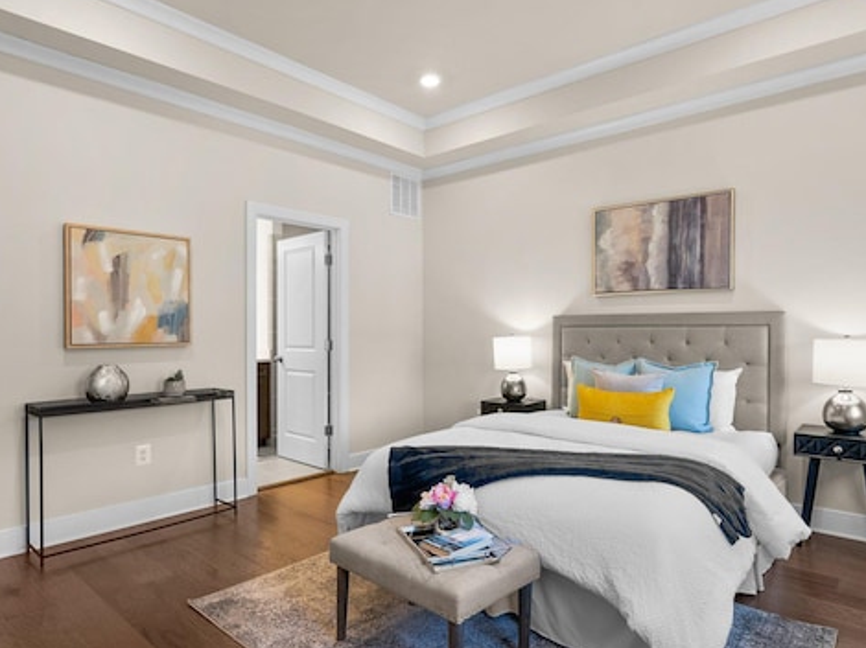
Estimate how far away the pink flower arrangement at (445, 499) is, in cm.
215.2
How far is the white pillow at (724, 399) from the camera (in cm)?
354.5
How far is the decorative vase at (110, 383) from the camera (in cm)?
330.5
